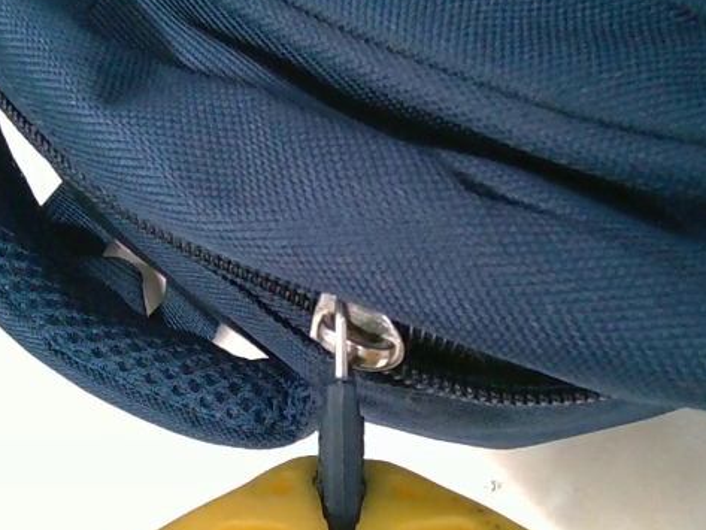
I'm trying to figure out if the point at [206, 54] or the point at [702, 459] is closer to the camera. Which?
The point at [206, 54]
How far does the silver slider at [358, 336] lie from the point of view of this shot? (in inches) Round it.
3 inches
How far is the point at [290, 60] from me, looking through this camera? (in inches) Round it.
3 inches
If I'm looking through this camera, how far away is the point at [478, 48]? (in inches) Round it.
3 inches
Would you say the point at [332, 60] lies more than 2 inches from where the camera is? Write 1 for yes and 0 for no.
1
